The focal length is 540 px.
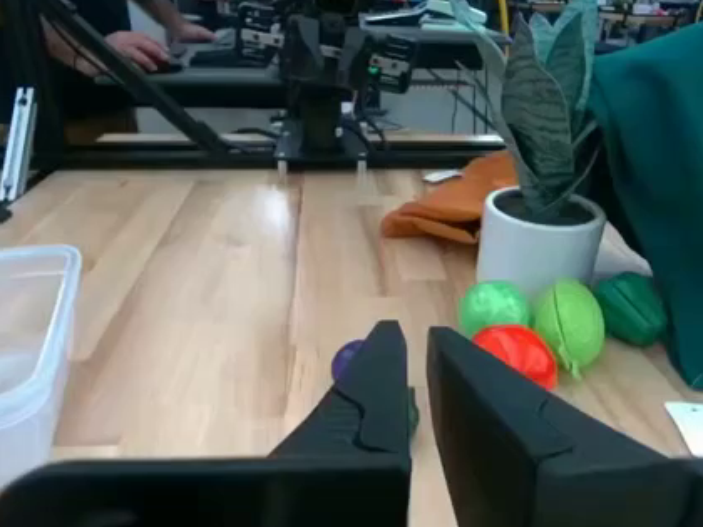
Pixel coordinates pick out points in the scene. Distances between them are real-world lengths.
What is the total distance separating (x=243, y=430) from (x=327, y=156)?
49.0 centimetres

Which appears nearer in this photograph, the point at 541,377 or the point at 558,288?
the point at 541,377

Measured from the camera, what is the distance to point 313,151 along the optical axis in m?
0.751

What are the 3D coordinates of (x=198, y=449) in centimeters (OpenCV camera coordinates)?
(-8.7, 10.6, 31.0)

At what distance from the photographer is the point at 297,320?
1.400ft

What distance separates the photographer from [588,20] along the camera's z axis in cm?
37.5

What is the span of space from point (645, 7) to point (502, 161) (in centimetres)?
452.7

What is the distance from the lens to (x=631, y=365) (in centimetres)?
38.2

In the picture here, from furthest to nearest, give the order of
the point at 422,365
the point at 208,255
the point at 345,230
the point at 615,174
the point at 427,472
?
the point at 345,230 → the point at 208,255 → the point at 615,174 → the point at 422,365 → the point at 427,472

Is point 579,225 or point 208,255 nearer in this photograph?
point 579,225

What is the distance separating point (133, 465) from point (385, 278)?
0.457 metres

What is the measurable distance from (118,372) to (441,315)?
0.243 m

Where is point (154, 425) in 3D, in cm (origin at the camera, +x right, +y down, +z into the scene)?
(-11.8, 9.7, 32.5)

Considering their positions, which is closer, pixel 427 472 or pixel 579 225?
pixel 427 472

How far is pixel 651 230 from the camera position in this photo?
39.3cm

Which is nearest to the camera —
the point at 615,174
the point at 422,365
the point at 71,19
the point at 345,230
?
the point at 422,365

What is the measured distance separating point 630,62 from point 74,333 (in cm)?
44.5

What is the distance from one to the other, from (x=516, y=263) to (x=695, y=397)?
15.1 centimetres

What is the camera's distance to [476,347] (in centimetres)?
9.4

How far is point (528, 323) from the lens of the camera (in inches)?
14.75

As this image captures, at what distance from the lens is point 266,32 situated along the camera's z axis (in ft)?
1.781

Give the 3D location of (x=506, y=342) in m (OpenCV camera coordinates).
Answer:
(0.092, 0.047, 0.322)

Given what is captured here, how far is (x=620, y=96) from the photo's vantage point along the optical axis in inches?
14.51
